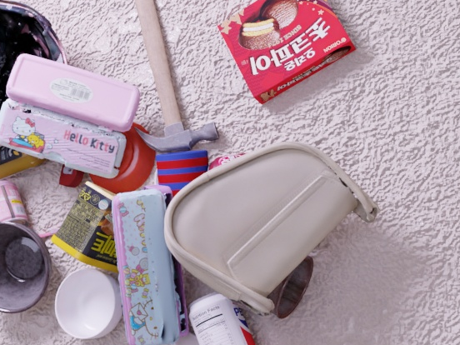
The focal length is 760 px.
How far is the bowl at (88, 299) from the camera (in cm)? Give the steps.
Edge pixels: (88, 267), (88, 339)
True span ≈ 10.8 cm
Span in pixels = 339 − 267 = 72 px
Depth = focal length × true span / span in pixels = 760 × 10.8 / 72 = 114.0 cm
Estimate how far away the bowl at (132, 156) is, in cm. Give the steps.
Edge pixels: (143, 128), (98, 185)
True span ≈ 11.5 cm
Span in pixels = √((143 − 98)² + (185 − 128)²) = 73 px
Depth = focal length × true span / span in pixels = 760 × 11.5 / 73 = 119.7 cm
